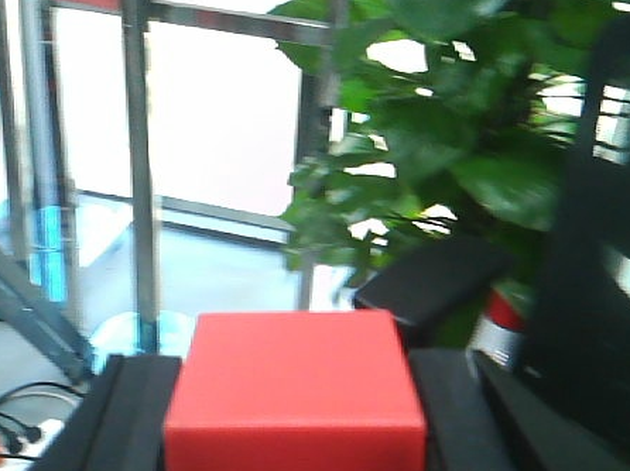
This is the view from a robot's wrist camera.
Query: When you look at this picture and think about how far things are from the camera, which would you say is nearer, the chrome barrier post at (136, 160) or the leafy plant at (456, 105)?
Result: The leafy plant
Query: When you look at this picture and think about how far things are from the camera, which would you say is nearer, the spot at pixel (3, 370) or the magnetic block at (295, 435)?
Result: The magnetic block at (295, 435)
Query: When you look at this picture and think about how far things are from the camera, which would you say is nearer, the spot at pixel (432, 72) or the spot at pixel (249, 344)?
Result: The spot at pixel (249, 344)
